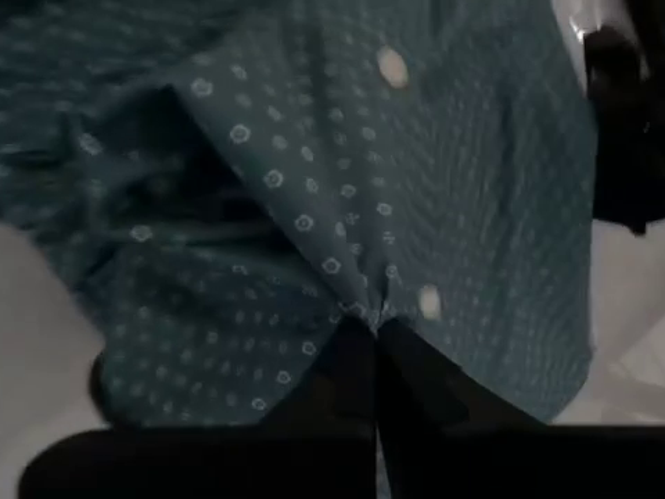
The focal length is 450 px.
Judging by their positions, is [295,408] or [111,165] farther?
[111,165]

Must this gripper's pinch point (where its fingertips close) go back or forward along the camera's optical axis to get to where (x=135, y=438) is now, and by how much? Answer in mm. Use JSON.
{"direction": "back", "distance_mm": 73}

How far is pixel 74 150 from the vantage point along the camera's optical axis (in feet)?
0.526

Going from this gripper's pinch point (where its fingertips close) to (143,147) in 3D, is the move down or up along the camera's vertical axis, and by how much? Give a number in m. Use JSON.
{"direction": "up", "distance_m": 0.057}

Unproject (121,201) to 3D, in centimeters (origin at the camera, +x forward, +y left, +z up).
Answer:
(16.5, 7.7, 1.7)

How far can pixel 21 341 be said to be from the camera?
164mm

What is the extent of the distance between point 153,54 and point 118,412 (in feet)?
0.453

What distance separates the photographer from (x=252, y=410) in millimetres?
168

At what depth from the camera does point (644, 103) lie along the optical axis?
214 millimetres

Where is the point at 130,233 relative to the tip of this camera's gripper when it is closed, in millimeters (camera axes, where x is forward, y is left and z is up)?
(55, 85, 26)

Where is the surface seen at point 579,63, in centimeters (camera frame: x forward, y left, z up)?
(26.6, -14.8, 11.2)

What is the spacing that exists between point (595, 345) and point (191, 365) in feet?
0.918

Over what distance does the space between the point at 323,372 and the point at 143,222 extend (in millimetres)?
118

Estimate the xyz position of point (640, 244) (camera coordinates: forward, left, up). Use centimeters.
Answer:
(34.0, -23.8, 0.4)

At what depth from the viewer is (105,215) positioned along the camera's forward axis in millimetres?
164

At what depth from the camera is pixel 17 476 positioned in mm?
162

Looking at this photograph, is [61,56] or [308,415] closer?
[308,415]

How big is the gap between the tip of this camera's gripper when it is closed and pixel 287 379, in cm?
7.0

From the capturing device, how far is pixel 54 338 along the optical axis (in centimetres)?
16.9

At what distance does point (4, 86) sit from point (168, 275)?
0.284 feet

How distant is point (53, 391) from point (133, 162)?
0.091m

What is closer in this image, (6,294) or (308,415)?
(308,415)

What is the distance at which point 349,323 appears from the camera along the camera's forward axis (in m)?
0.096

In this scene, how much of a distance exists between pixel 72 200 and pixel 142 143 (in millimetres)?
33

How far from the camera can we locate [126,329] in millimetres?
168
